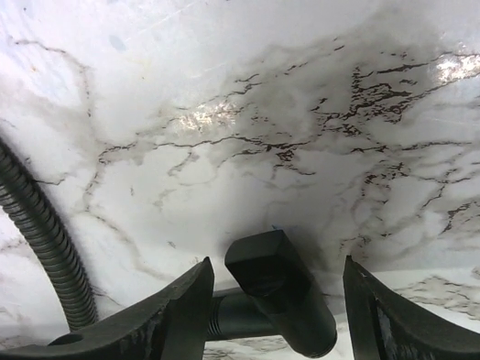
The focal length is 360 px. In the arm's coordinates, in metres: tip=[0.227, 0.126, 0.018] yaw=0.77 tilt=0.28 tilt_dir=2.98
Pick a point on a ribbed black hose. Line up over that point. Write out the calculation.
Ribbed black hose: at (22, 199)
Spot straight below the gripper: (278, 269)
Error right in the picture ≈ -0.106 m
Error up in the picture ≈ 0.026 m
Picture right, in the arm's axes = (cos(yaw), sin(yaw)) = (cos(0.77), sin(0.77)) = (0.718, 0.696)
Picture up, in the arm's axes = (-sin(yaw), cos(yaw)) = (-0.696, 0.718)
Move = error right × picture right + error up × picture up = -0.106 × (0.718, 0.696) + 0.026 × (-0.696, 0.718) = (-0.094, -0.055) m
New position = tip + move = (0.227, 0.126) + (-0.094, -0.055) = (0.133, 0.071) m
Distance to move = √((-0.094)² + (-0.055)²) = 0.109 m
Lined up before moving (within 0.02 m)? 0.109 ≥ 0.02, so no
